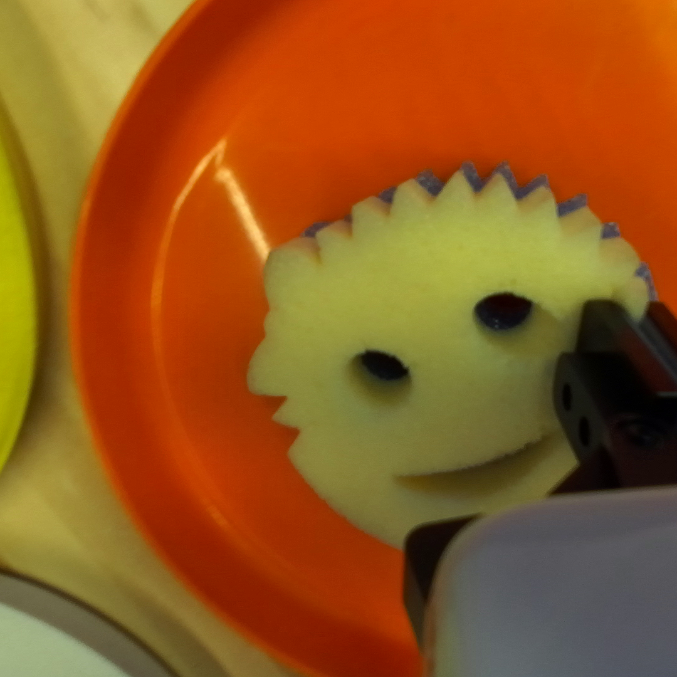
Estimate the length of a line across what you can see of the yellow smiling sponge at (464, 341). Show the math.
Physical size: about 9.3 cm
Edges: (298, 429), (634, 252)
Apparent size = sqrt((634 - 298)^2 + (429 - 252)^2) = 380 px
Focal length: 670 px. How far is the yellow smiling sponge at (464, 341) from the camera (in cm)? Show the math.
Distance from the camera = focal length * physical size / apparent size = 670 * 9.3 / 380 = 16.4 cm
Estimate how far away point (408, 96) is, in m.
0.183
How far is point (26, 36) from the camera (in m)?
0.193
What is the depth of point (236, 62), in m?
0.181
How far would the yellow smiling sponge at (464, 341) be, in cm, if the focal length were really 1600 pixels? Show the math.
Distance from the camera = focal length * physical size / apparent size = 1600 * 9.3 / 380 = 39.2 cm
